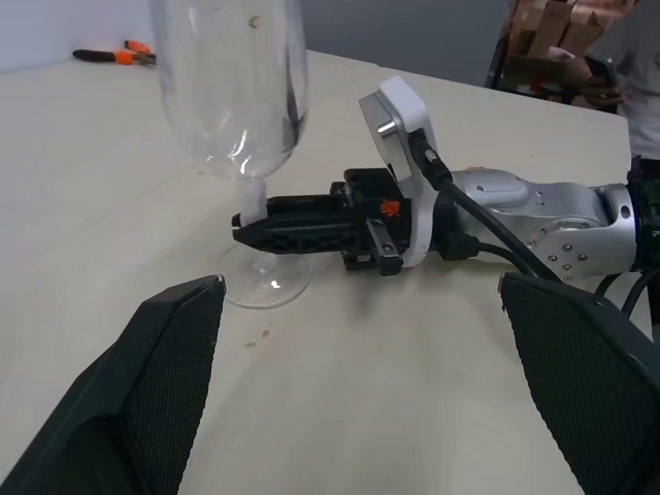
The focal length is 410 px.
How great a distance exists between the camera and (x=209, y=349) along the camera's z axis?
3.61 inches

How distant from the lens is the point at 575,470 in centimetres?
7.4

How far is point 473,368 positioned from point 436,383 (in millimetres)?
27

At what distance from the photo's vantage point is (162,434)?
0.067 m

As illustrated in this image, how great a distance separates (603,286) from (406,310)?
0.151 m

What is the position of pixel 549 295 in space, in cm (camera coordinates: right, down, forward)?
(4.5, 0.9, 8.3)

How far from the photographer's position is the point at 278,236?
24.5 centimetres

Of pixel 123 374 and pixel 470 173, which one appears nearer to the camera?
pixel 123 374

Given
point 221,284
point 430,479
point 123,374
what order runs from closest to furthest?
point 123,374
point 221,284
point 430,479

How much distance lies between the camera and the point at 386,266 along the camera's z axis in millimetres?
221

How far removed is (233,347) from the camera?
0.232 meters

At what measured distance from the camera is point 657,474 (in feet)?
0.191

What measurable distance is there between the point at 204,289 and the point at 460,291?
9.02 inches

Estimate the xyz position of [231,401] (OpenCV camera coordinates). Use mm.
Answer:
(-50, 78, 207)

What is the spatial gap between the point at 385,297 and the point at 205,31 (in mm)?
186

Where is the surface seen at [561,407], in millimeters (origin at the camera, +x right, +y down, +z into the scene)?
(45, 31, 78)

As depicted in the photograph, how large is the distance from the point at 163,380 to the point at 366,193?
18.9 centimetres

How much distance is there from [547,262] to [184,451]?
9.95 inches

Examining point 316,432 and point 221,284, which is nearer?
point 221,284

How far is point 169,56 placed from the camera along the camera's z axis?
0.560 feet

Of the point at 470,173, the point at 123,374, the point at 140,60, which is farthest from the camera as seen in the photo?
the point at 140,60

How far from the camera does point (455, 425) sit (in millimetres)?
208
